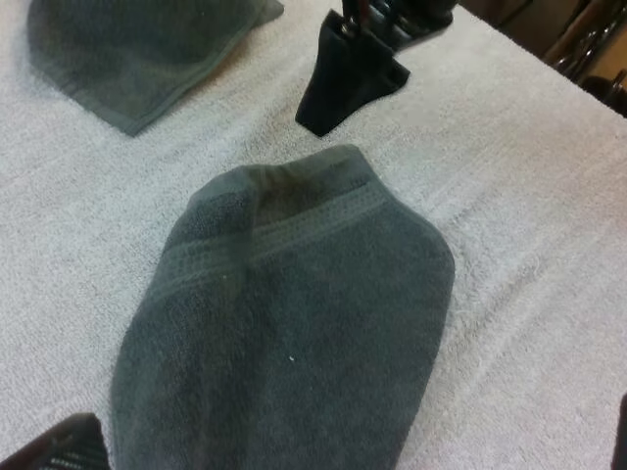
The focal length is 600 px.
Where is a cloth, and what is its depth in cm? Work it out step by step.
Location: (279, 347)
Endpoints: (140, 308), (446, 308)
Apparent span = 446 - 140 = 306 px
Actual span: about 21.8 cm
Depth = focal length * actual span / apparent span = 600 * 21.8 / 306 = 42.7 cm
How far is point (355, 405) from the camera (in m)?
0.390
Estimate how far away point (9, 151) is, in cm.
45.6
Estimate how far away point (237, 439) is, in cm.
35.7
